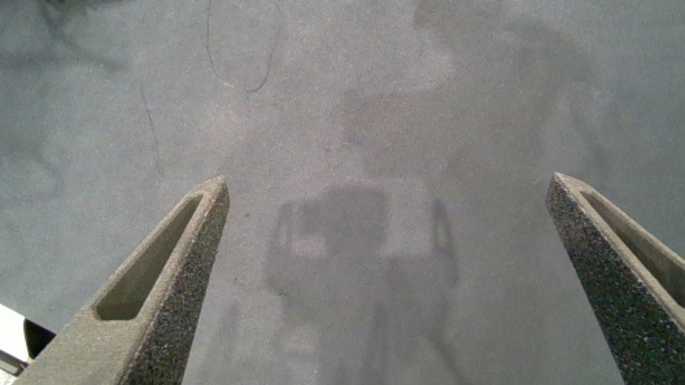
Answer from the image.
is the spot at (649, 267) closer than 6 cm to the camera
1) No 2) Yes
1

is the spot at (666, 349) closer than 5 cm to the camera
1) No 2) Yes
1

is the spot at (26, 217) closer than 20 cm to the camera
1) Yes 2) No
2

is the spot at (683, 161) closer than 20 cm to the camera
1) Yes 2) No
2

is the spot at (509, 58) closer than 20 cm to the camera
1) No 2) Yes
1

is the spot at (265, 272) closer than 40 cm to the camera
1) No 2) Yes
2

